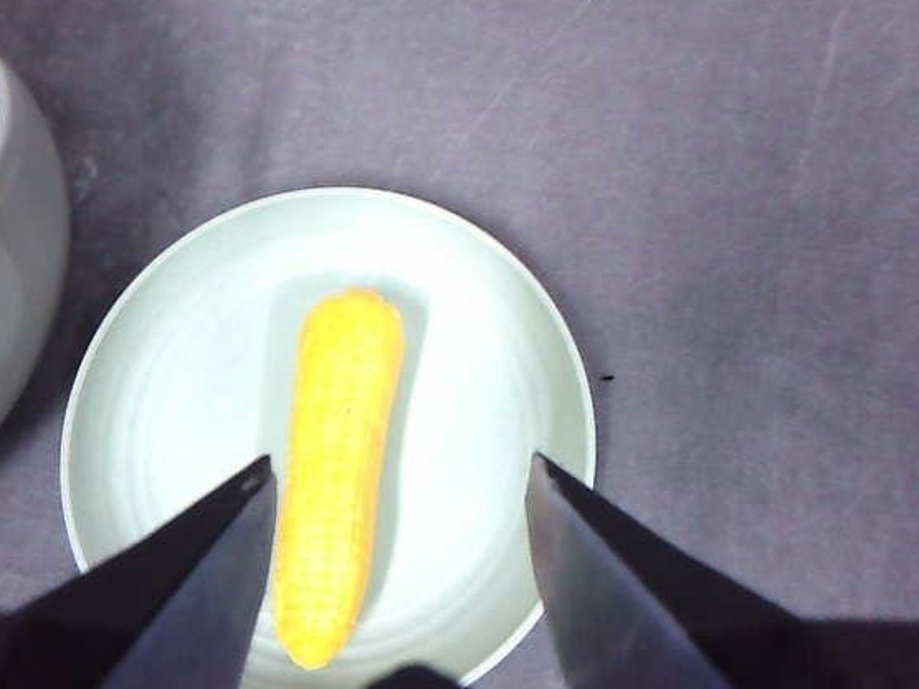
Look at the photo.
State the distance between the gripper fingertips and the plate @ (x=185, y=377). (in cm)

19.4

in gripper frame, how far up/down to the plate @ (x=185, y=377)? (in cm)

5.6 down

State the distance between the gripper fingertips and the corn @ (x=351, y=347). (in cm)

13.8

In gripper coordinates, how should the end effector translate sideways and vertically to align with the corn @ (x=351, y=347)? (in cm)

1.8 left and 3.1 down

